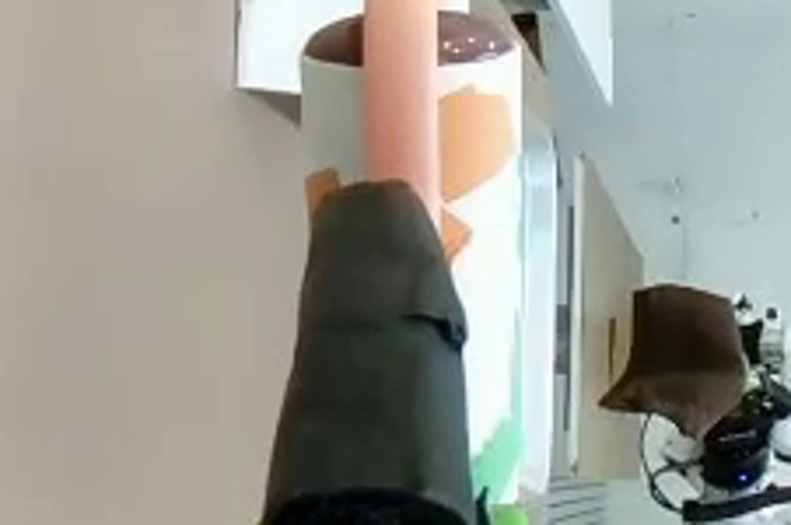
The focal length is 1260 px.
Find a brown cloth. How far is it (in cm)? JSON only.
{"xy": [687, 372], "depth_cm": 122.2}
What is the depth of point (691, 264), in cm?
413.4
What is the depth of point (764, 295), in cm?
401.9
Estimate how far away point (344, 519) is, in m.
0.112
